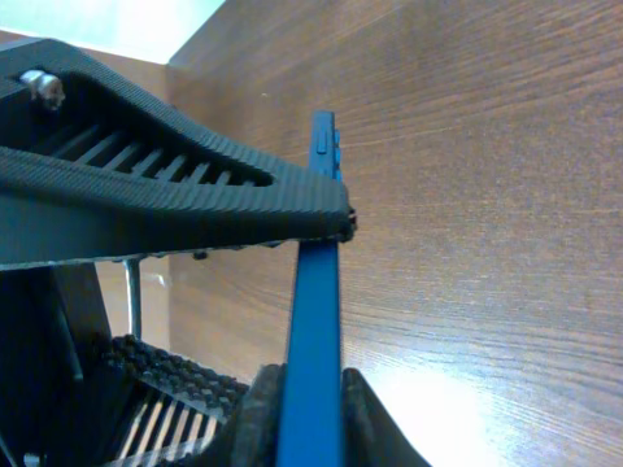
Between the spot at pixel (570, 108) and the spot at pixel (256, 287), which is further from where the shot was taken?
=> the spot at pixel (256, 287)
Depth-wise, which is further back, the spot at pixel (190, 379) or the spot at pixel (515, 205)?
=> the spot at pixel (515, 205)
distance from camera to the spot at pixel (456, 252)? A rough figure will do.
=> about 295 mm
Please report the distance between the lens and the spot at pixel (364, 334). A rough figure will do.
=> about 375 mm
